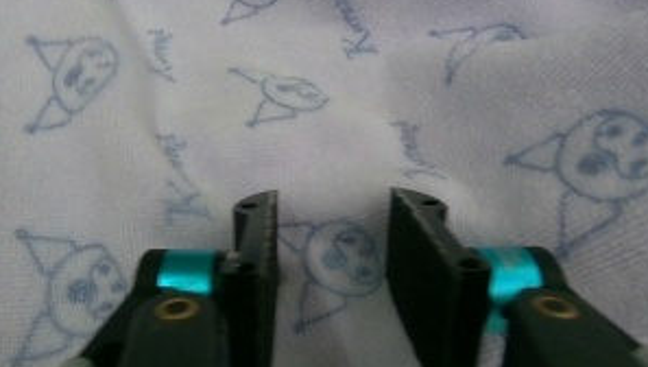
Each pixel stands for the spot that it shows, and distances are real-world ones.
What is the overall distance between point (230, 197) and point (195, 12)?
79 millimetres

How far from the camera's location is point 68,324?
9.1 cm

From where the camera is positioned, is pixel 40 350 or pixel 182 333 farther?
pixel 40 350

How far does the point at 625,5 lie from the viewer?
152 millimetres

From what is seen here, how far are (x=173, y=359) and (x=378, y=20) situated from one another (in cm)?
11.9

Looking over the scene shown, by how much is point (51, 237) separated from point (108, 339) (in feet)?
0.14

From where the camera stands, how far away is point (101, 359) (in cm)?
6.4

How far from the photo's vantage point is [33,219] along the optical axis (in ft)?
0.33

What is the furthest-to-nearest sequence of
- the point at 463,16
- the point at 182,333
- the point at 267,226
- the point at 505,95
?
the point at 463,16
the point at 505,95
the point at 267,226
the point at 182,333

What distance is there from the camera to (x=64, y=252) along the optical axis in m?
0.10

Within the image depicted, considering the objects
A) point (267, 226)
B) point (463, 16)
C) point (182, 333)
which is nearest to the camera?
point (182, 333)

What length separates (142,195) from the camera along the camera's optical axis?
0.353ft

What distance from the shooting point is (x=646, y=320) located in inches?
3.84

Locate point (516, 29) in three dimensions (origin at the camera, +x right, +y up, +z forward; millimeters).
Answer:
(52, 42, 138)

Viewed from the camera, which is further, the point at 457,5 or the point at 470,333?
the point at 457,5

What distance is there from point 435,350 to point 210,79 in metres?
0.10

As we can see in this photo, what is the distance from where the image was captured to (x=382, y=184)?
111mm

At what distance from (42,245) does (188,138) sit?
4.4 centimetres

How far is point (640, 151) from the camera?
0.339 ft

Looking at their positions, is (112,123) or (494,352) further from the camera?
(112,123)

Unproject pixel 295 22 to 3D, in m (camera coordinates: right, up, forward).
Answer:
(-0.009, 0.050, 0.151)

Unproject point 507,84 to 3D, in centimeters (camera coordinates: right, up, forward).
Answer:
(4.3, 2.3, 11.8)

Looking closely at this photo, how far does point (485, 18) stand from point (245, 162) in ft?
0.26
